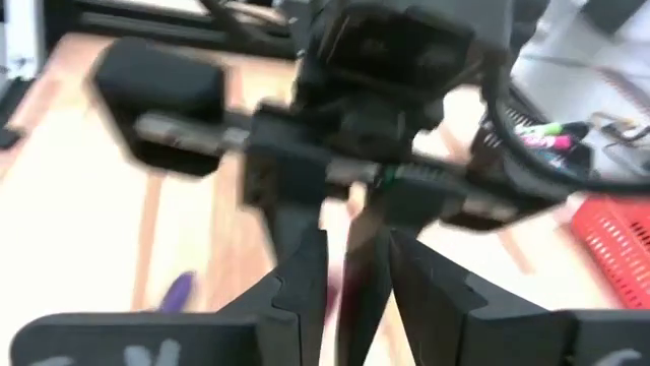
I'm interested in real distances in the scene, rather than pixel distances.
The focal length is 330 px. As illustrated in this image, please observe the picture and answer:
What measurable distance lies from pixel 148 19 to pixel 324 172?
19.14 inches

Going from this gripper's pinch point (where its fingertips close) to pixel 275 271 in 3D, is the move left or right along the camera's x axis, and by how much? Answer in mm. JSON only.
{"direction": "left", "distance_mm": 22}

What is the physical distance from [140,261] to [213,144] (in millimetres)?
178

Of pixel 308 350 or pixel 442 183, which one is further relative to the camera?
pixel 442 183

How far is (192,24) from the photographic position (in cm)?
48.0

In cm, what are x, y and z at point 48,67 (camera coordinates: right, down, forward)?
(-31.7, -13.3, 37.3)

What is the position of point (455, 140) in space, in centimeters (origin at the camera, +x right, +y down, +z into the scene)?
(19.1, -6.5, 48.7)

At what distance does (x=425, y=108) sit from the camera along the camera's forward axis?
13.4 cm

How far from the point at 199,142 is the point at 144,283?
171 millimetres

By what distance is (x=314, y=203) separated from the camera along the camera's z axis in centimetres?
12.2

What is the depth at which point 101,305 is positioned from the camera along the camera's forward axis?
0.231 metres

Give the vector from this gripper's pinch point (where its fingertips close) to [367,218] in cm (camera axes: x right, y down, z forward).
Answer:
(0.7, -0.4, 3.3)

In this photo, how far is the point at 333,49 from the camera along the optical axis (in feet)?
0.380

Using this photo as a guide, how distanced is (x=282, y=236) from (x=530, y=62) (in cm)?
399.2

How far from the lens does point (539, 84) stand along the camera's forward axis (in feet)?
9.807

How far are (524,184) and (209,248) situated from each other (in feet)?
0.779

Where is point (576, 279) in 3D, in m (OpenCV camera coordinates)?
(0.279, 0.105, 0.364)

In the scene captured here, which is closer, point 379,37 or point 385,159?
point 379,37

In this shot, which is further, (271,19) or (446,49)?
(271,19)

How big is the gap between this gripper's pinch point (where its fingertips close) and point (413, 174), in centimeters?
3.6

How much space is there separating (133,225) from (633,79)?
4.999 metres

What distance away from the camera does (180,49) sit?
46.3 centimetres

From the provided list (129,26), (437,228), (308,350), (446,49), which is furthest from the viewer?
(129,26)

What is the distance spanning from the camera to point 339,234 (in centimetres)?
32.4

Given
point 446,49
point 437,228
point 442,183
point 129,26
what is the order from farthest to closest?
point 129,26, point 437,228, point 442,183, point 446,49

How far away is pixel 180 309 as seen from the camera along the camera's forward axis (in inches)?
9.37

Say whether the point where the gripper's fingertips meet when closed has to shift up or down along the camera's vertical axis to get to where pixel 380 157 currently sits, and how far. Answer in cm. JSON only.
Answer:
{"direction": "up", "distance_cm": 3.0}
